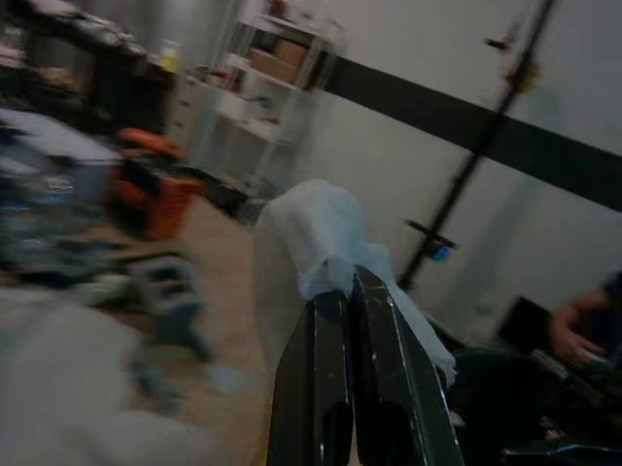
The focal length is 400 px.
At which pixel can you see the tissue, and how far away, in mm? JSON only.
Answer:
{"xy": [317, 228], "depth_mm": 104}

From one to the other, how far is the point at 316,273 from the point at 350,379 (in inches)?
1.19

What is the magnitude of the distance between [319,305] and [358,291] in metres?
0.011

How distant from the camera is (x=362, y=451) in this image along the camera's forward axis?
6.5 cm

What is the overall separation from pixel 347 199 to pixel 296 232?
0.085 feet

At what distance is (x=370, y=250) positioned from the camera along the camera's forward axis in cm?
11.5

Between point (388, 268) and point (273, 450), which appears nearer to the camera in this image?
point (273, 450)

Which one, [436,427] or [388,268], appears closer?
[436,427]

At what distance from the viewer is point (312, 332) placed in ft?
0.248

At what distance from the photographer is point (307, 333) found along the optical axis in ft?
0.248

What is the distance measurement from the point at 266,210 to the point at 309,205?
0.020 m

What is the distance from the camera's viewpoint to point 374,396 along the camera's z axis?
0.215 feet

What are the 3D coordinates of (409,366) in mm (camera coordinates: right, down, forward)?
(17, 23, 68)

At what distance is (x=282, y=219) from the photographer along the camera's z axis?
0.382 feet

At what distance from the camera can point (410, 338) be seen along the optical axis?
74 millimetres

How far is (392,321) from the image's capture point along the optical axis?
0.253 feet

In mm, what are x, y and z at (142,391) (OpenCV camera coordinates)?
(-113, 104, 253)
